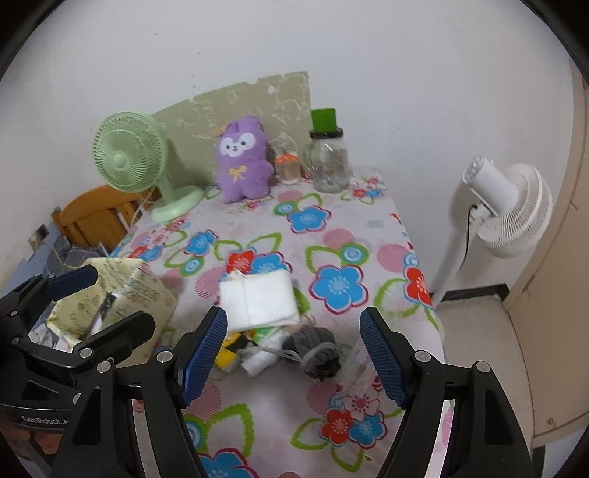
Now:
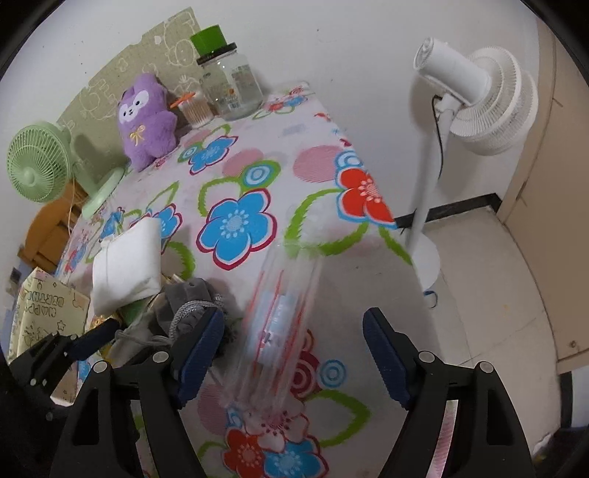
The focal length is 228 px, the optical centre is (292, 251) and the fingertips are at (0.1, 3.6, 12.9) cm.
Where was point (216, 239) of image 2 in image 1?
[325, 292]
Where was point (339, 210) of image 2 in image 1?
[404, 293]
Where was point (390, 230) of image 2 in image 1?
[430, 310]
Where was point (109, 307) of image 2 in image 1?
[248, 327]
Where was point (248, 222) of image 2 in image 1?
[349, 287]
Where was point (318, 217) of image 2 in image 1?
[393, 295]
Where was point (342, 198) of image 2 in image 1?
[407, 286]
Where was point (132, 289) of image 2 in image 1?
[275, 319]
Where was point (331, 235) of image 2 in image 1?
[399, 307]
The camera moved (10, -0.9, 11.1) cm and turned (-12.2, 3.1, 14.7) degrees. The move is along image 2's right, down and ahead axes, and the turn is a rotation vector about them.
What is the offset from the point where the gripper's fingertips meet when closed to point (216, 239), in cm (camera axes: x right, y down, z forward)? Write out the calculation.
Same point in image 1: (325, 292)
Lens distortion: small
Without the rotation = (325, 292) rotated by (12.2, -3.1, -14.7) degrees = (315, 235)
Parallax in x = 315 − 216 = 99 px
Pixels from centre = 315 − 292 = 23 px
Depth = (focal length × move right − pixels from centre × move ahead) ÷ parallax = (228 × 10 − 23 × 11.1) ÷ 99 = (2280 − 255.3) ÷ 99 = 2024.7 ÷ 99 = 20.5 cm
Right of the camera ≈ -7.1 cm
Down from the camera ≈ -1.2 cm
Offset = (right, down, depth) − fingertips = (-7.1, -1.2, 20.5) − (0.1, 3.6, 12.9) = (-7.2, -4.8, 7.6) cm
Would the fingertips close on that exact spot? no
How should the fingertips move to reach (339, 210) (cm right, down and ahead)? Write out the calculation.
Same point in image 1: (404, 293)
Lens distortion: too large to triangulate
Depth ≈ 17.2 cm
Right of the camera = (x − centre x) × depth ÷ focal length = (339 − 292) × 17.2 ÷ 228 = 3.5 cm
Down from the camera = (y − centre y) × depth ÷ focal length = (210 − 251) × 17.2 ÷ 228 = -3.1 cm
Offset = (right, down, depth) − fingertips = (3.5, -3.1, 17.2) − (0.1, 3.6, 12.9) = (3.4, -6.7, 4.3) cm
Would the fingertips close on that exact spot? no
